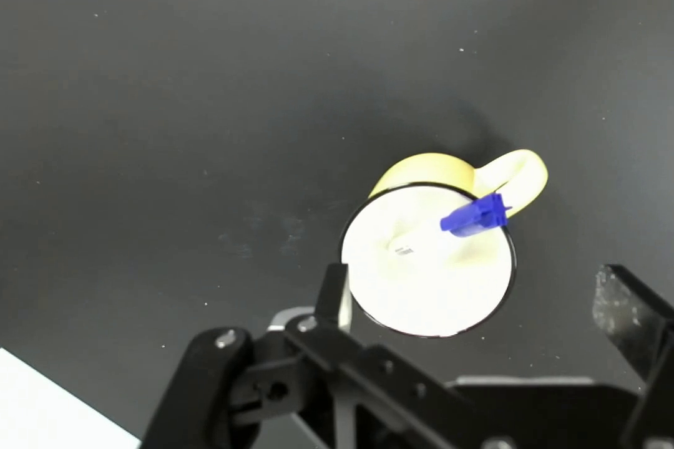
From the camera's point of view, is the mug @ <427, 297> or the blue cap farther away? mug
How wide must the gripper open to fit around the blue cap? Answer in inches. 0.6
What is the direct line distance between the mug @ <427, 297> and the blue cap @ <480, 216>? Answer in inches. 2.7
